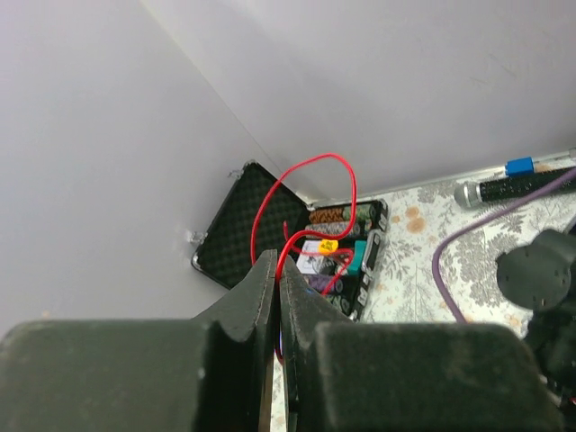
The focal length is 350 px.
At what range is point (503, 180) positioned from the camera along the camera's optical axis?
0.64m

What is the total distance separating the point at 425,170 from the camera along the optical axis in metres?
0.82

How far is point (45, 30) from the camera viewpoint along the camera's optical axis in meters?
0.58

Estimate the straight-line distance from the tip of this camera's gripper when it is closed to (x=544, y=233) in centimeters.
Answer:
26.5

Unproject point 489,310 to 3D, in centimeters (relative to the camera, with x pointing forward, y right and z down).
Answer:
(55.5, 33.1, 14.4)

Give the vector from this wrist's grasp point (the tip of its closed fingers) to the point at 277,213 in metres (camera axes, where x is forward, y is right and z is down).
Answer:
(0.731, -0.007, -0.032)

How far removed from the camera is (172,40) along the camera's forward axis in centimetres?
78.1

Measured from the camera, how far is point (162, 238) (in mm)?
697

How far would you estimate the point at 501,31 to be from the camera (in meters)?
0.56

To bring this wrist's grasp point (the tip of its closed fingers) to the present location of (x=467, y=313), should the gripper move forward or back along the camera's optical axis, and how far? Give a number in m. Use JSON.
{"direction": "forward", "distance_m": 0.421}

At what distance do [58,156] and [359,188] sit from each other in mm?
688

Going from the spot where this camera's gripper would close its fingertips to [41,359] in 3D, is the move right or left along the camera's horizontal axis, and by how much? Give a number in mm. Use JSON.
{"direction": "left", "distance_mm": 20}

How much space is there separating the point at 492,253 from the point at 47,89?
2.620 feet

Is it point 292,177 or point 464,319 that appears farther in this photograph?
point 292,177

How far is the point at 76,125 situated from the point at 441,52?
2.113 ft

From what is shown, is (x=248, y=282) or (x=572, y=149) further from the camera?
(x=572, y=149)

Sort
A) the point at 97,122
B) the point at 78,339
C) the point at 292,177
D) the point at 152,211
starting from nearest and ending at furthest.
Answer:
the point at 78,339
the point at 97,122
the point at 152,211
the point at 292,177

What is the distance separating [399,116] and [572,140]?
0.32m

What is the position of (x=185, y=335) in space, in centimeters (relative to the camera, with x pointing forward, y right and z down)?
(3.7, -1.0, 1.2)

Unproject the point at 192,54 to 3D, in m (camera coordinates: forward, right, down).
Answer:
(0.796, -0.201, -0.374)

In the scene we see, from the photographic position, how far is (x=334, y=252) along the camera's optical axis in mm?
791

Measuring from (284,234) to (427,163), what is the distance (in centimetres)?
37.3

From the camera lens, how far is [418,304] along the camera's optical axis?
630 mm

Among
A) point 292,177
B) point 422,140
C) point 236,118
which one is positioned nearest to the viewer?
point 422,140

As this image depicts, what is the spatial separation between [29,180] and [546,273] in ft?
2.17

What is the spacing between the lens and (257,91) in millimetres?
814

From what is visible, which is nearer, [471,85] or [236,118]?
[471,85]
